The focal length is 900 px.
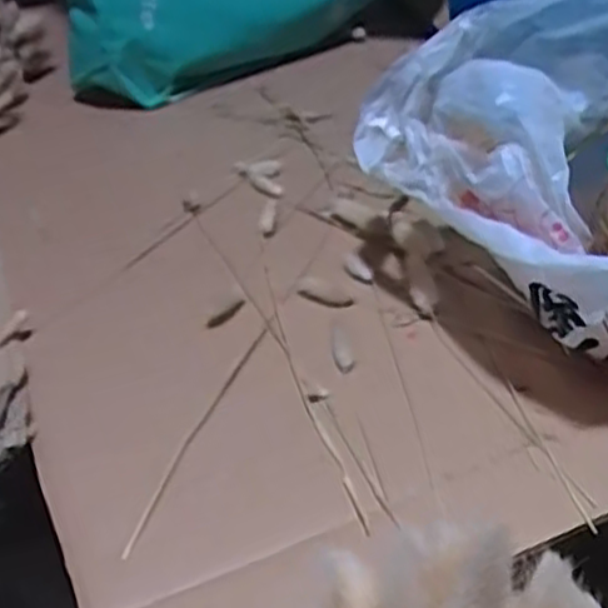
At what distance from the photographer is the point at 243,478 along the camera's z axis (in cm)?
50.5

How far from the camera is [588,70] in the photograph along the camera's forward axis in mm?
599

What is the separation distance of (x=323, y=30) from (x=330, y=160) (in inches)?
9.40

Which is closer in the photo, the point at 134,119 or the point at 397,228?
the point at 397,228

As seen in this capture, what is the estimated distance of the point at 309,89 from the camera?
0.88 metres

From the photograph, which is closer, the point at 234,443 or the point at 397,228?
the point at 234,443

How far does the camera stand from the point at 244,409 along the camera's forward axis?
1.811 ft

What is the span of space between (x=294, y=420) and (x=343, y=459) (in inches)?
1.71

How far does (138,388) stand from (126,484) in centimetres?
8.8

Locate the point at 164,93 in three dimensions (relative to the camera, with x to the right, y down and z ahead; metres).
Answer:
(-0.134, -0.203, 0.911)

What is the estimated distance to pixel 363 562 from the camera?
0.25 meters

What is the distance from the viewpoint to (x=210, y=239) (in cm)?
70.5

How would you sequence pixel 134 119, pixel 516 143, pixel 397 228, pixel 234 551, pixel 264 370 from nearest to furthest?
1. pixel 234 551
2. pixel 516 143
3. pixel 264 370
4. pixel 397 228
5. pixel 134 119

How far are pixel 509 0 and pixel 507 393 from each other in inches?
9.61

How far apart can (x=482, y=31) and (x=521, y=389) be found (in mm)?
225

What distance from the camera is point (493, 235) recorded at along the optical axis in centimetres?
48.9

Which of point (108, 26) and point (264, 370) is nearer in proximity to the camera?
point (264, 370)

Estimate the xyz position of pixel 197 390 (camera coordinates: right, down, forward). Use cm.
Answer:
(-6.7, 5.5, 56.7)

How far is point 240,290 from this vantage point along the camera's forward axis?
2.104 feet

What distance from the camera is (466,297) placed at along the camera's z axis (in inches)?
24.14

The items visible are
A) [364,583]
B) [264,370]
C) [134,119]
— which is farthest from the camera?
[134,119]

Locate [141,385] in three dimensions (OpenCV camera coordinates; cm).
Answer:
(-10.2, 5.2, 57.5)

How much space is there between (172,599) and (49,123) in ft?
1.80
